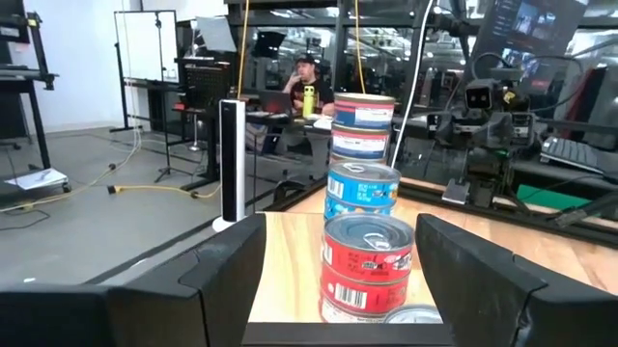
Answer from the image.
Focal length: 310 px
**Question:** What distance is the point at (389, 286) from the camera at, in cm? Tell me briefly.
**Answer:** Around 26.8 cm.

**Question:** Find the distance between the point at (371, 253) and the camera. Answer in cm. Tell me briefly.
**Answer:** 26.5 cm or so.

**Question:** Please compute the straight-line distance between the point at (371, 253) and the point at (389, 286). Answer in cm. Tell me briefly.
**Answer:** 3.4 cm

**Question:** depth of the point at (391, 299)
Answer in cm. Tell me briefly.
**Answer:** Depth: 27.3 cm.

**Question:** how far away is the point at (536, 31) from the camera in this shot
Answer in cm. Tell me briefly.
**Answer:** 109.1 cm.

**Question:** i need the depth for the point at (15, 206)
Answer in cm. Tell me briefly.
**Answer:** Approximately 227.0 cm.

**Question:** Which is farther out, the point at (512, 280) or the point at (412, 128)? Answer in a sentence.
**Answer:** The point at (412, 128) is the farther one.

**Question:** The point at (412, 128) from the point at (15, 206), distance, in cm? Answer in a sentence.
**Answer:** They're about 281.0 cm apart.

